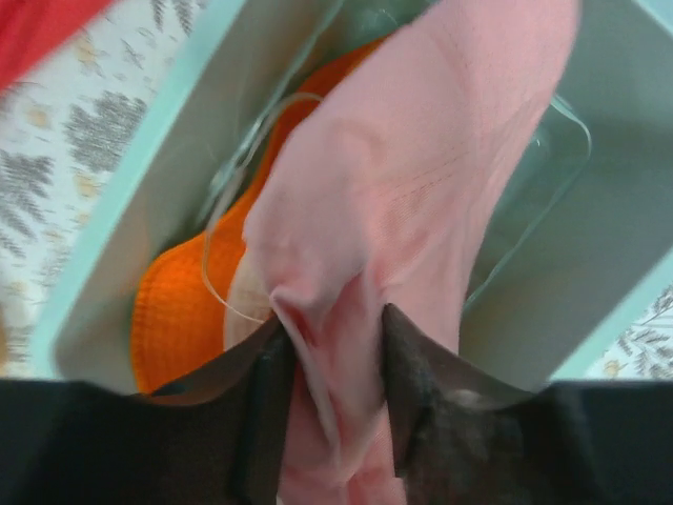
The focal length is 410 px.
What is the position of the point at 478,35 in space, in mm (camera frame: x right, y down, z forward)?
(49, -79, 144)

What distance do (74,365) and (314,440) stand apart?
0.461ft

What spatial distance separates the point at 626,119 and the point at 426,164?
14.6 centimetres

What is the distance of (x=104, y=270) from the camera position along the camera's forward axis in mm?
187

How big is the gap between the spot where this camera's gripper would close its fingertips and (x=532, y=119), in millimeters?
109

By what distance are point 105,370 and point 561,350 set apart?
226 mm

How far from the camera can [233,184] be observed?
0.265m

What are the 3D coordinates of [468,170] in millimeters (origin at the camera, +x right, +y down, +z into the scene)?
(49, -33, 156)

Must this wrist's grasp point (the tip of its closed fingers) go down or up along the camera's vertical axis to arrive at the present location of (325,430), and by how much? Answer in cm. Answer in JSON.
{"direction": "down", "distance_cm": 3.5}

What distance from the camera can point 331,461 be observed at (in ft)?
0.425

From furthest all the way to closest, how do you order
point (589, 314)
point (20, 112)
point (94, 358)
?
point (20, 112), point (94, 358), point (589, 314)

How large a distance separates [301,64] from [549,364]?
222 mm

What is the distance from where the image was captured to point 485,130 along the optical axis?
154 millimetres

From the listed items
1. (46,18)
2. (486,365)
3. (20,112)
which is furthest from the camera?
(20,112)

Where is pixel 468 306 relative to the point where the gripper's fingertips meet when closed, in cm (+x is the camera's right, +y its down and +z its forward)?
(9.3, 1.7, 14.7)

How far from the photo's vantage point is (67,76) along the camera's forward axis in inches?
11.66

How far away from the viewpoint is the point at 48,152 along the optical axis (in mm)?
311

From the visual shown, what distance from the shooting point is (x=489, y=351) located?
0.795 feet

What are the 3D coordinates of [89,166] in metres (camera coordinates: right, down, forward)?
(-0.192, -0.069, 0.313)

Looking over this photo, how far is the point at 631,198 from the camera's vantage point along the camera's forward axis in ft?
0.688

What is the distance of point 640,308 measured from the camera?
17.6 cm

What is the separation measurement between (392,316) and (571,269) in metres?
0.143

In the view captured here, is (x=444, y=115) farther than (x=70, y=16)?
No

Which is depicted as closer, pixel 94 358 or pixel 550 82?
pixel 550 82

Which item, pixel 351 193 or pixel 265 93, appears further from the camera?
pixel 265 93

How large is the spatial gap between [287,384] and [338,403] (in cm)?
1.7

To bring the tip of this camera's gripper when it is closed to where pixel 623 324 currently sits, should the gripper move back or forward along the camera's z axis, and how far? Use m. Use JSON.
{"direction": "forward", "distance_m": 0.029}
